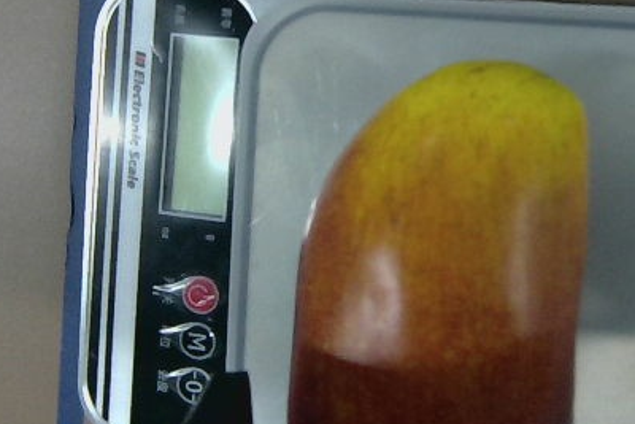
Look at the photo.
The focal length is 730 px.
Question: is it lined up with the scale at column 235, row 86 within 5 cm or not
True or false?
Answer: false

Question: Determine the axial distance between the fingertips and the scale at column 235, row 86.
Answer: roughly 2.5 in

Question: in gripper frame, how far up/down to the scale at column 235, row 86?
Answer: 2.4 in up

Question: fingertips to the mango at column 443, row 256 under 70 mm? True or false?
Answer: true

